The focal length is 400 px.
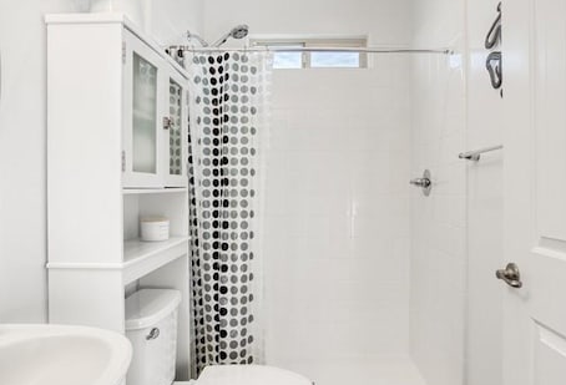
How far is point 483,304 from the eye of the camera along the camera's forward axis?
1627mm

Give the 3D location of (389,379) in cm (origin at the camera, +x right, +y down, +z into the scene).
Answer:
(66, 116, 243)

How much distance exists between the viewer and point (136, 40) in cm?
131

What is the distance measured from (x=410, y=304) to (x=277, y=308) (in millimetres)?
919

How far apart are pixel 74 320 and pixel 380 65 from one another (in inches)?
95.0

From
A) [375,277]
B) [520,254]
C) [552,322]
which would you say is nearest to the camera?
[552,322]

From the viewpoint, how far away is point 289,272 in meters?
2.79

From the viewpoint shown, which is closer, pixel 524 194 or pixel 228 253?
pixel 524 194

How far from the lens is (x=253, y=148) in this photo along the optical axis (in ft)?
6.27

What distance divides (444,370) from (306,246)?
1.16 meters

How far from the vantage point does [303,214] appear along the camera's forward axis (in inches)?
110

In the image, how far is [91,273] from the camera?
1171mm

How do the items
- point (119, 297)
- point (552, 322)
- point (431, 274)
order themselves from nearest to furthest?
point (552, 322) → point (119, 297) → point (431, 274)

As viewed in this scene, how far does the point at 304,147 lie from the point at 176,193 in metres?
1.20

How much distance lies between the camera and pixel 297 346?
2.75 metres

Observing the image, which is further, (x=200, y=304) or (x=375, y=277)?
(x=375, y=277)

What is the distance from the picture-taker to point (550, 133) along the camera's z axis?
32.1 inches

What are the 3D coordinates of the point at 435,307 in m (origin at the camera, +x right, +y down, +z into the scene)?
(0.85, 0.64, 2.20)

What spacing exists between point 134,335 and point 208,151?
0.90m

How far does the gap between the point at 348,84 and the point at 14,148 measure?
7.11ft

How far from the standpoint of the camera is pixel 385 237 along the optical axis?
2.77m

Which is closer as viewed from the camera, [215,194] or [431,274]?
[215,194]

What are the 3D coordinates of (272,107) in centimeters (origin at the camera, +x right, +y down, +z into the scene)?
(-7, -58, 285)
